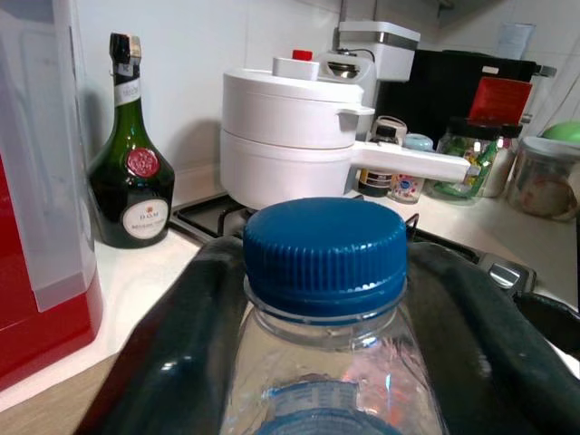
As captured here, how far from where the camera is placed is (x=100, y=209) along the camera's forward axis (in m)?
0.425

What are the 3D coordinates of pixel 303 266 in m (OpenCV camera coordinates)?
(0.002, 0.008, 0.061)

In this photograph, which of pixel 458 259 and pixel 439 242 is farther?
pixel 439 242

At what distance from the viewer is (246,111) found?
440mm

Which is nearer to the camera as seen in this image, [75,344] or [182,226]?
[75,344]

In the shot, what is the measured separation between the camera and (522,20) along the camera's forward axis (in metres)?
1.105

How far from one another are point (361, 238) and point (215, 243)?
0.124 ft

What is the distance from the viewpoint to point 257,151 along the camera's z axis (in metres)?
0.448

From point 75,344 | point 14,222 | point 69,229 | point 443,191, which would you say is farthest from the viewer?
point 443,191

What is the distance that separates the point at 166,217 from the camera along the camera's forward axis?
46.3cm

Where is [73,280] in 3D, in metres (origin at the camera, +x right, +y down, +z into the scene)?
(-0.159, 0.047, 0.271)

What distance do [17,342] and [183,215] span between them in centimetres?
28.3

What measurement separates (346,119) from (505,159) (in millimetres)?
504

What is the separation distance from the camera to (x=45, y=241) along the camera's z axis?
0.242 m

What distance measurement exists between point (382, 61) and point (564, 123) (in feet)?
2.079

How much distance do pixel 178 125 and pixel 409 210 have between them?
1.382ft

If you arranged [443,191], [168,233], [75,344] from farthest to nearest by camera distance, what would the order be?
1. [443,191]
2. [168,233]
3. [75,344]

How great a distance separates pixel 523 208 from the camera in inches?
29.90

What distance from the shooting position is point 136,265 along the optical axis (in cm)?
41.9

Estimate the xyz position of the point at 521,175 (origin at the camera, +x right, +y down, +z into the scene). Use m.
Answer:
(0.481, -0.087, 0.765)

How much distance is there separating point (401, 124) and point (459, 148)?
13.0 centimetres

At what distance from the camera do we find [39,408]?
0.849 ft
